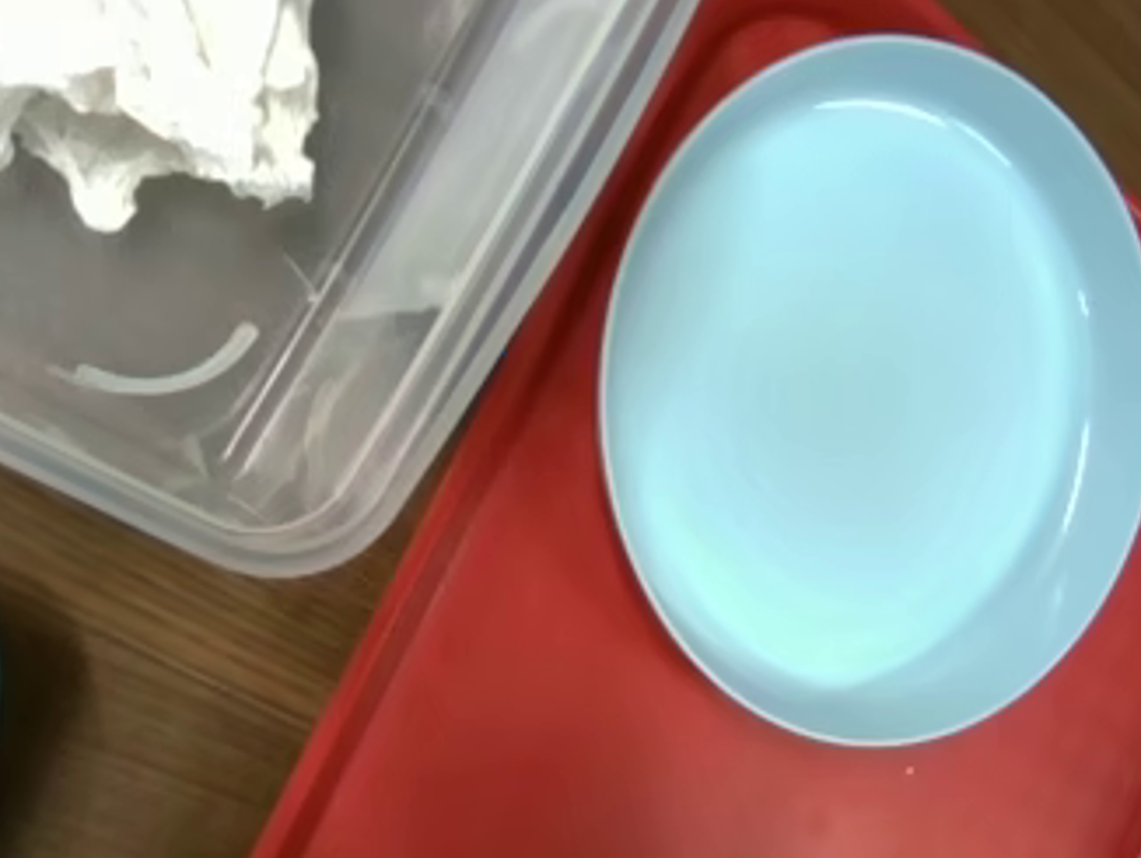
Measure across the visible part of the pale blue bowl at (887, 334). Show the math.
True size ≈ 18.8 cm
Opposite edges: (882, 40), (882, 744)
Apparent size = 744 − 40 = 704 px
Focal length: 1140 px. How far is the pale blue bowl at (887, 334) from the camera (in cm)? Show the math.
Depth = focal length × true size ÷ apparent size = 1140 × 18.8 ÷ 704 = 30.4 cm
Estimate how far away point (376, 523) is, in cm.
16.7
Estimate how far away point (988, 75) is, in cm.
30.2
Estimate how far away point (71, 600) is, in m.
0.25
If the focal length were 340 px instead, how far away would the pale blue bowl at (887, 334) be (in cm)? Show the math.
Depth = focal length × true size ÷ apparent size = 340 × 18.8 ÷ 704 = 9.1 cm
